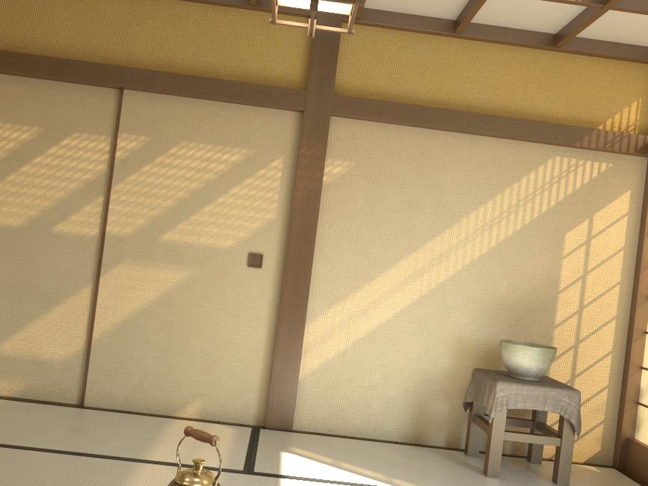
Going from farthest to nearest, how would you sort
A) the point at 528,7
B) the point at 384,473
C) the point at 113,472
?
the point at 528,7
the point at 384,473
the point at 113,472

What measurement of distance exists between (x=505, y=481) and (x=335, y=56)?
9.84 ft

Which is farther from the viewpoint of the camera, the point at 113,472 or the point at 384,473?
the point at 384,473

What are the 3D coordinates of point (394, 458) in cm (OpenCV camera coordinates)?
(45, 137, 419)

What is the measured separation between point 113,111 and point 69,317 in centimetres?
148

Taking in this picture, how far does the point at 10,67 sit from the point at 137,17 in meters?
0.93

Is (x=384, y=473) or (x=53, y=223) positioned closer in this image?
(x=384, y=473)

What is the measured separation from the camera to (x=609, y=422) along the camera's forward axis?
15.6ft

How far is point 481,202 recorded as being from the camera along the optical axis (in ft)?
15.6

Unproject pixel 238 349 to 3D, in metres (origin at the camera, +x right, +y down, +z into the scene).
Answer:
(-0.60, 0.75, 4.64)

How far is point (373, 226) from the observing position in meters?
4.71

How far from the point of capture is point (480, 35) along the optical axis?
4719 millimetres

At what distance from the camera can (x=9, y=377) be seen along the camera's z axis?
4.57 meters

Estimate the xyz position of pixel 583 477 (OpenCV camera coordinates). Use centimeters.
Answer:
(169, 153, 432)

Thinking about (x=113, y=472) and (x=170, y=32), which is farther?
(x=170, y=32)

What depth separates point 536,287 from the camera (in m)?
4.76

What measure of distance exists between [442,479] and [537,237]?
1881 mm

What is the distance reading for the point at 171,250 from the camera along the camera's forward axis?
182 inches

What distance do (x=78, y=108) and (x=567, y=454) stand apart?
156 inches

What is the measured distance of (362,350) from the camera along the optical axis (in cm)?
468

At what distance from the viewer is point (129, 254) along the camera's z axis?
15.1ft

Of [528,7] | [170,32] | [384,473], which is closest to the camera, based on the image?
[384,473]

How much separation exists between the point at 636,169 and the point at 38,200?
4.26m
